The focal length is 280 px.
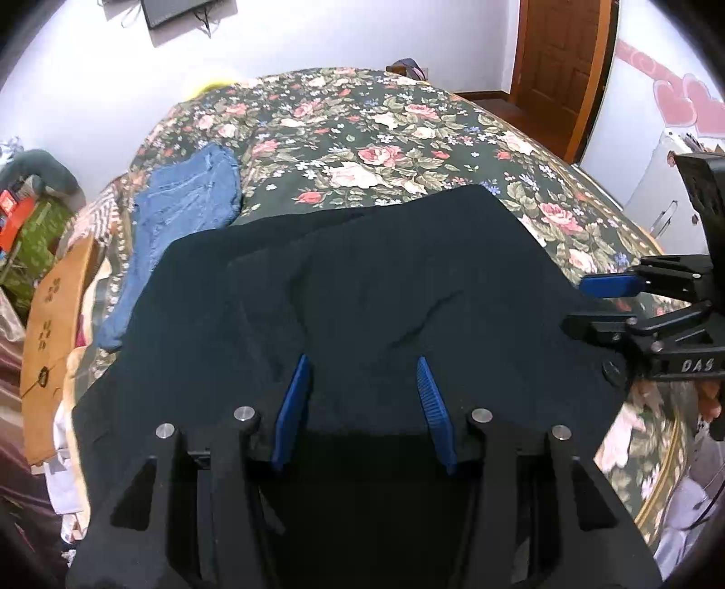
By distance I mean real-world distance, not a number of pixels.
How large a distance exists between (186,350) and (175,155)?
522 mm

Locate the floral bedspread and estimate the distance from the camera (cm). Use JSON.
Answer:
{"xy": [385, 136], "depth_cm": 34.6}

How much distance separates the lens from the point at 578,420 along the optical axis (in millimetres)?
95

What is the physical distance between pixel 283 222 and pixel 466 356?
0.140m

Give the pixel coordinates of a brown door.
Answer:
(562, 68)

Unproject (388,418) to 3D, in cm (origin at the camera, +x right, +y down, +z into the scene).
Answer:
(1.0, 5.2, 10.6)

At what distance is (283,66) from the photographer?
101.2cm

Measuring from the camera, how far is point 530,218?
9.74 inches

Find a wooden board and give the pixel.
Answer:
(55, 326)

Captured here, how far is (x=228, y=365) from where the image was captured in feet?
0.395

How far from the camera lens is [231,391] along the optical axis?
0.113 metres

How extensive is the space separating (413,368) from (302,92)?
2.000 ft

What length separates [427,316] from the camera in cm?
13.8

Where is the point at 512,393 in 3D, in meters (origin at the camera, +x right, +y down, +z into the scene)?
(0.070, 0.047, 0.111)

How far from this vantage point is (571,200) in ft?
0.880

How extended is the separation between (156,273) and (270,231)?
93 millimetres

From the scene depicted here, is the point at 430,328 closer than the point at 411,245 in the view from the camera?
Yes

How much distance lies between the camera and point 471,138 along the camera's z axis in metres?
0.329

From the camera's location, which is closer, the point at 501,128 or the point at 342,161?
the point at 342,161

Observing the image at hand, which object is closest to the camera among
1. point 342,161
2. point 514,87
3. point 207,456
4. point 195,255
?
point 207,456
